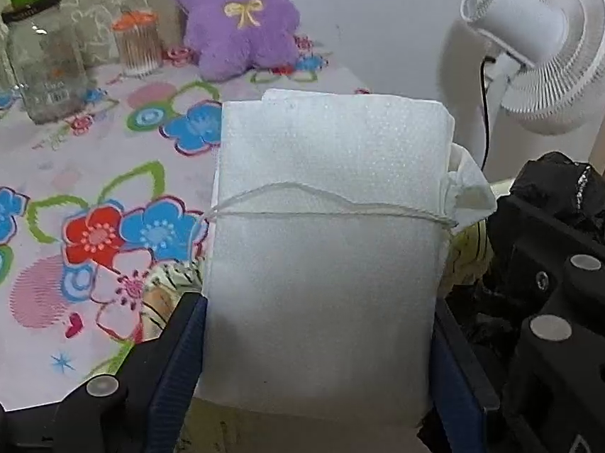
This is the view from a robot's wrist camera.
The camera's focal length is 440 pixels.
[request] Would you mind estimating how wide the white cloth pouch is? Roughly is fine.
[reply] About 6 centimetres.
